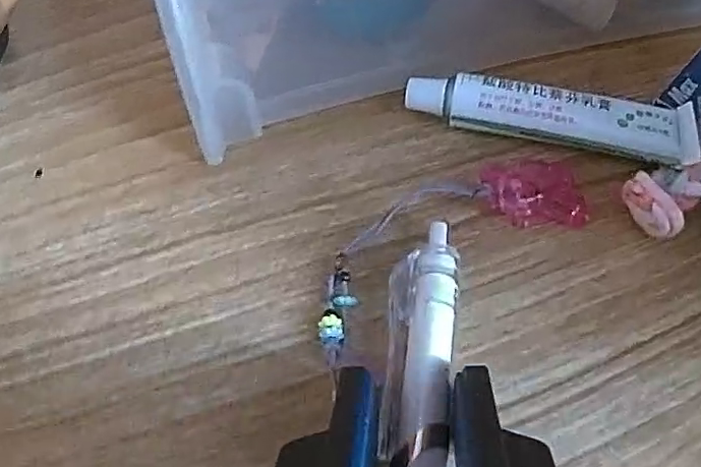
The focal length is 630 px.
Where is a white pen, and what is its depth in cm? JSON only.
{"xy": [418, 419], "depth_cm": 11.5}
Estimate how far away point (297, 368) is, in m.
0.13
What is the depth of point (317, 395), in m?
0.13
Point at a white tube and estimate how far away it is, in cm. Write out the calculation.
Location: (480, 103)
Edge pixels: (405, 97), (698, 137)
Apparent span = sqrt((698 - 405)^2 + (137 - 97)^2) = 296 px
Real span: about 8.4 cm
Distance from the camera = focal length * real span / apparent span = 630 * 8.4 / 296 = 17.9 cm
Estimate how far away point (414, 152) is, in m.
0.17
